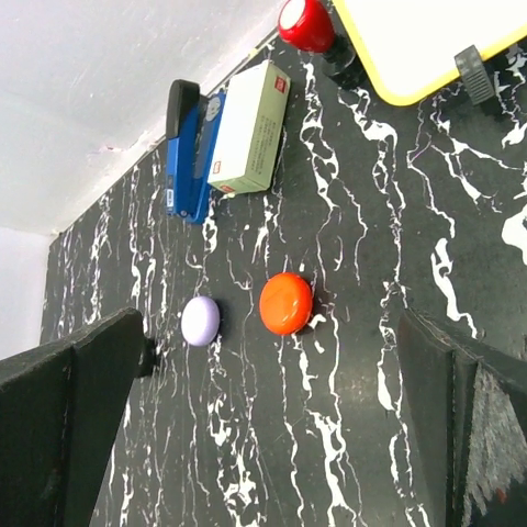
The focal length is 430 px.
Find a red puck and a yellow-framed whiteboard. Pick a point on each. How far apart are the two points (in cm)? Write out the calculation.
Red puck: pixel (287, 304), depth ≈ 33.2 cm
Yellow-framed whiteboard: pixel (435, 33), depth ≈ 25.3 cm
Difference in the image plane ≈ 18.9 cm
Depth difference = 33.2 - 25.3 = 7.9 cm
Distance = sqrt(difference in the image plane^2 + depth difference^2) = sqrt(18.9^2 + 7.9^2) = 20.5 cm
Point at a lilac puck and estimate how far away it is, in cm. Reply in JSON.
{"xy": [201, 321], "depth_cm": 41.2}
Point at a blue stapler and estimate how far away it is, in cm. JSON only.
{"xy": [188, 154], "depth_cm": 46.4}
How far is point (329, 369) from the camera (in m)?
0.318
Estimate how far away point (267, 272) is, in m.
0.388
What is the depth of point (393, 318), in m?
0.288
